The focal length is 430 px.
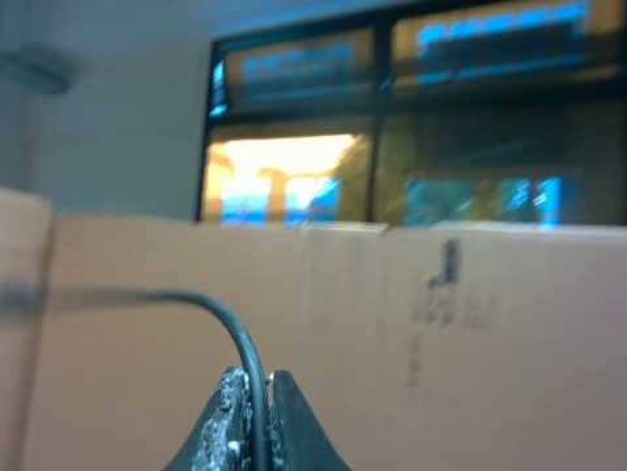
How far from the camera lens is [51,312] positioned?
0.98 metres

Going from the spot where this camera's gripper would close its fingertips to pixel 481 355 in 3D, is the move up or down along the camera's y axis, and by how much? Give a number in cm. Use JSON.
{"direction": "down", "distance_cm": 13.8}

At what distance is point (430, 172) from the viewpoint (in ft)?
9.36

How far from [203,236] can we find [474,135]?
237.3 centimetres

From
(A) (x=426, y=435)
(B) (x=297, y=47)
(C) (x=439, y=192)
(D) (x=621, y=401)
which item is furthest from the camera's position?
(B) (x=297, y=47)

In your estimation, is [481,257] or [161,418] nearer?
[481,257]

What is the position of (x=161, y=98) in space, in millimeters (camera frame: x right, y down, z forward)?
(-1402, -1259, 3761)

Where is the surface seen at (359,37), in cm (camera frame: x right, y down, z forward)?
(33.5, -146.6, 317.2)

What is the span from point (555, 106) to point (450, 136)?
0.59 m

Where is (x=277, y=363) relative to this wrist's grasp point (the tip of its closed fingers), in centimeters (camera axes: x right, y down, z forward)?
(-5.4, 19.1, 65.4)

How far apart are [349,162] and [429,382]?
8.306 ft

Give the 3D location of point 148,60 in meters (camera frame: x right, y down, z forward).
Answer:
(-1.572, -1.662, 3.865)

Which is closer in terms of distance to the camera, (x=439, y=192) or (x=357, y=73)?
(x=439, y=192)

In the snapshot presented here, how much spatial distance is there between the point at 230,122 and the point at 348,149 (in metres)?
1.09

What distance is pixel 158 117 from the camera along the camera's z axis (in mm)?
3748

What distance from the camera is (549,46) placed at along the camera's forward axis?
2.68m

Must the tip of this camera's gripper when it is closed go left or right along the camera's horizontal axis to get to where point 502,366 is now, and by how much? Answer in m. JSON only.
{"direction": "right", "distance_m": 0.275}

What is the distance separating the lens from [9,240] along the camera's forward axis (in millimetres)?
1006

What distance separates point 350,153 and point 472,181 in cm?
83.2

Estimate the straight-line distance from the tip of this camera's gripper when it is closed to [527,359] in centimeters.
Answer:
62.3

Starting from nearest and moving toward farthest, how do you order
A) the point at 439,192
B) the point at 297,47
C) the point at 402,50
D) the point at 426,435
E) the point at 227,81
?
the point at 426,435 → the point at 439,192 → the point at 402,50 → the point at 297,47 → the point at 227,81

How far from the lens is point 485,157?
2.73 meters

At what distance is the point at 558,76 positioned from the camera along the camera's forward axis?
2.64m

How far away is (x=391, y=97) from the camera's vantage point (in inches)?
119.28

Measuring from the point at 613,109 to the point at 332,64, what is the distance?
5.825 ft

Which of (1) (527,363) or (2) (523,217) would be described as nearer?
(1) (527,363)

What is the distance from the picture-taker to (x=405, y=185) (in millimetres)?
2903
